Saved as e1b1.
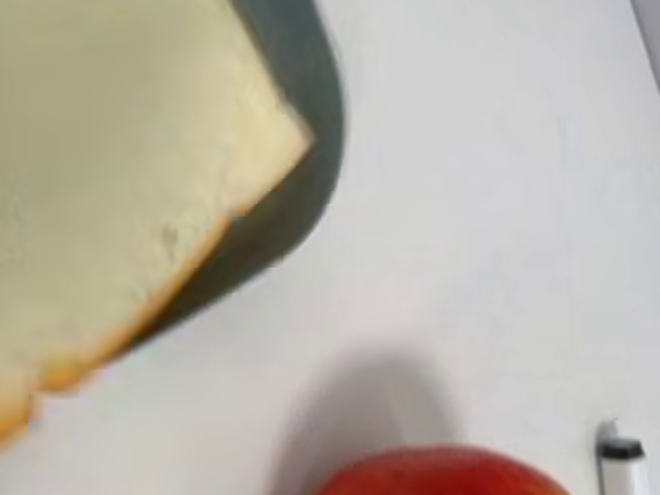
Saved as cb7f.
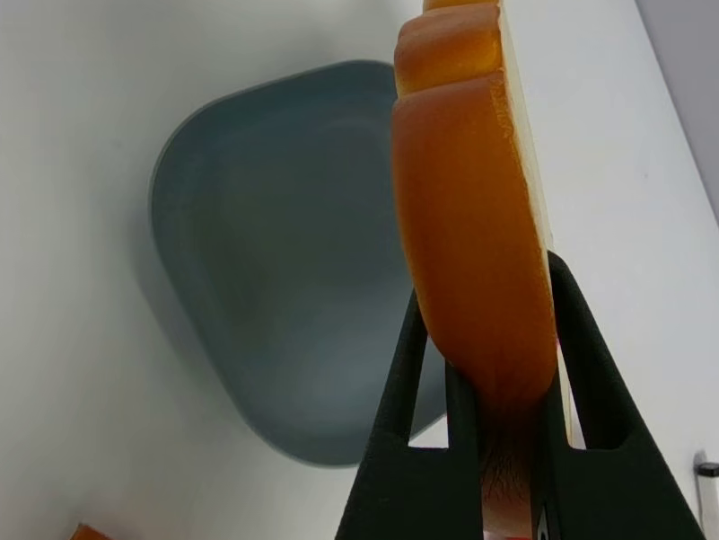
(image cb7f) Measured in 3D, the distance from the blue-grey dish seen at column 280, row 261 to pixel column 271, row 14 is 9.8 centimeters.
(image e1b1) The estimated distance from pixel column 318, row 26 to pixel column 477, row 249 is 10.8 centimeters.
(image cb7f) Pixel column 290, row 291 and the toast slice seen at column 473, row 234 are 14.5 centimeters apart.
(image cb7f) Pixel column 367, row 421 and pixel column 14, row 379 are 11.2 centimeters apart.
